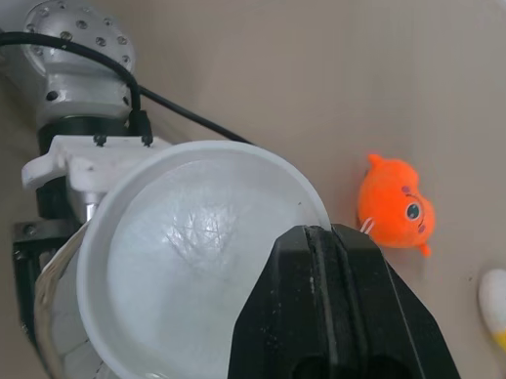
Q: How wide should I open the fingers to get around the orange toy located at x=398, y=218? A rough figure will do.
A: The real-world width of the orange toy located at x=398, y=218 is close to 0.07 metres.
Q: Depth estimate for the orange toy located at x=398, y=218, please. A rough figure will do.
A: The orange toy located at x=398, y=218 lies at roughly 0.33 metres from the camera.
